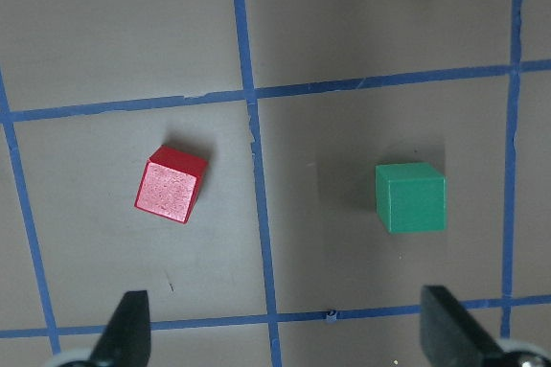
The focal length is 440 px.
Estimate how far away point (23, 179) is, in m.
0.442
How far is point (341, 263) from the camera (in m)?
0.449
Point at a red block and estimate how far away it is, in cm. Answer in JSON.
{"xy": [172, 174], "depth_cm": 38.1}
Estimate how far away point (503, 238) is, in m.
0.436
